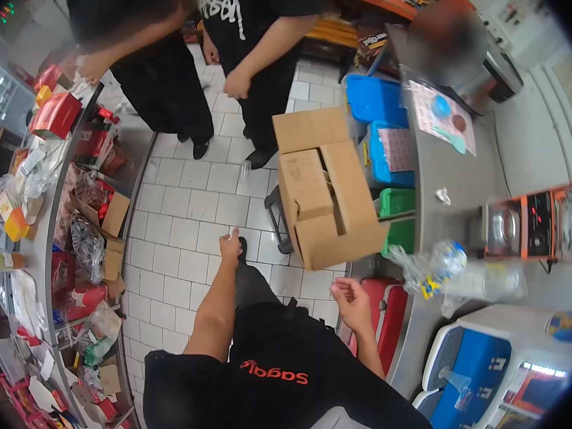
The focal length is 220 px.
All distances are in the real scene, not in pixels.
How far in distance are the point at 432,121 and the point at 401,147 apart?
1.354ft

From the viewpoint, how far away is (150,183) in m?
1.380

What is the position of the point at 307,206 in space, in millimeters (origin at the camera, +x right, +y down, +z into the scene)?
(67, -25, 675)

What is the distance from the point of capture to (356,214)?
0.688 metres

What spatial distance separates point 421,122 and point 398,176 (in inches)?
17.38

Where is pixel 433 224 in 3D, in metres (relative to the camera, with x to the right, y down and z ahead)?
(0.470, 0.033, 0.588)

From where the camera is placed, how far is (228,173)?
1.422m

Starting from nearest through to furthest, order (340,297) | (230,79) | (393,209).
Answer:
(340,297)
(230,79)
(393,209)

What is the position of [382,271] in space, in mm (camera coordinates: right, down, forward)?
(575, 343, 1196)

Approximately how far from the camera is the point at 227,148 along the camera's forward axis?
1437 mm

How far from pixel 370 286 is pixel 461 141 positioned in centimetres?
86.6

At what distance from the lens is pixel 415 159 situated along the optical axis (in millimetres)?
626

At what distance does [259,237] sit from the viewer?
1.375 m

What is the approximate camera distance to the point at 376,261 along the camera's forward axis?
1.251 meters

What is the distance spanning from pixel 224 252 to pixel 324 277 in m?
0.894

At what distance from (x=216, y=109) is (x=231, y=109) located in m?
0.121

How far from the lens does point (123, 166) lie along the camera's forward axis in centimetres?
118.0

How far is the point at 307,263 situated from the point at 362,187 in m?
0.311

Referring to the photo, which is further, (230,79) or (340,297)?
(230,79)

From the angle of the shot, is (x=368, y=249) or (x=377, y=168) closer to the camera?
(x=368, y=249)

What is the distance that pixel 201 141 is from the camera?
1.308 m

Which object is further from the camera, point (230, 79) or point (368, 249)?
point (368, 249)

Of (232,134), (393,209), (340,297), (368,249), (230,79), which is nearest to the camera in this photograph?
(340,297)
